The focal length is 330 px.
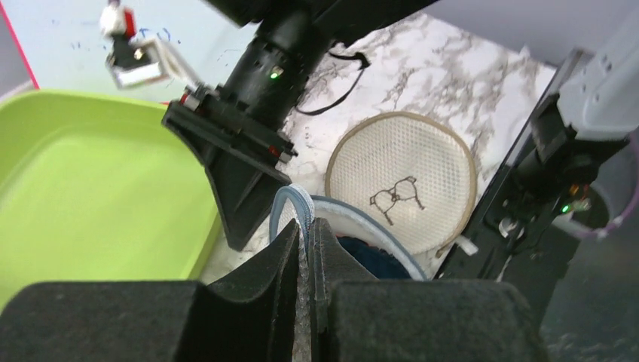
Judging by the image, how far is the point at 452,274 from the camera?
1.336 ft

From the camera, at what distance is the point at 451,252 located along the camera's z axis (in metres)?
0.421

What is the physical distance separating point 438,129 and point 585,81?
0.473ft

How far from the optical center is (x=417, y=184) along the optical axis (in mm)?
340

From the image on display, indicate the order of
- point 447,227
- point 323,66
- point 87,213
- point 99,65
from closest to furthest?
1. point 447,227
2. point 87,213
3. point 99,65
4. point 323,66

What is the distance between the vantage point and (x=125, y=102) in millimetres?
443

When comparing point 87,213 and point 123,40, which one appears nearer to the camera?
point 123,40

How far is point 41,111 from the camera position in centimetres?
46.5

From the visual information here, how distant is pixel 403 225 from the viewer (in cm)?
34.9

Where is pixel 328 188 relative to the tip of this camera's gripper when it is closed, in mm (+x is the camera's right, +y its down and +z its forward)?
(14, -15, 232)

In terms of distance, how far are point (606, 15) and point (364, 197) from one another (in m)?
0.535

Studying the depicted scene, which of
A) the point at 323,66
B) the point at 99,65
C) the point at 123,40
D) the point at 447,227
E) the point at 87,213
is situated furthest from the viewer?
the point at 323,66

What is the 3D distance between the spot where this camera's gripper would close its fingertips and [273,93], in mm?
132

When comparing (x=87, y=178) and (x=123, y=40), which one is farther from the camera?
(x=87, y=178)

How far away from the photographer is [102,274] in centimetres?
40.7

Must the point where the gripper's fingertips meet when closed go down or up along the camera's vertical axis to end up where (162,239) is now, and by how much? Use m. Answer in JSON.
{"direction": "down", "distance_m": 0.053}

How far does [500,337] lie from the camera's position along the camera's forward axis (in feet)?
0.101

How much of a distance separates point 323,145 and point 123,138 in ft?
1.006

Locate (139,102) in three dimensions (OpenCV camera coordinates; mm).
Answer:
(-249, -112, 440)

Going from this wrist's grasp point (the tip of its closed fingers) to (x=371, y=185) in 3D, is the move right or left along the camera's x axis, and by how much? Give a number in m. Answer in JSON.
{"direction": "right", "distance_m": 0.060}

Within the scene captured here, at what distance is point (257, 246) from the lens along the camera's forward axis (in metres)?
0.425

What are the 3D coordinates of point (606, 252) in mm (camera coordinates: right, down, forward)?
(365, 86, 415)

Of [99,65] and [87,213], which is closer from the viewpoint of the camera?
[87,213]

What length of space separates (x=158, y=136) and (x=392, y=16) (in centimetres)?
40.0

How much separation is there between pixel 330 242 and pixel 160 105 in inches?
16.40

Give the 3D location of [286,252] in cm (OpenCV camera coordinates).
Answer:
(-1.1, 2.0, 9.9)
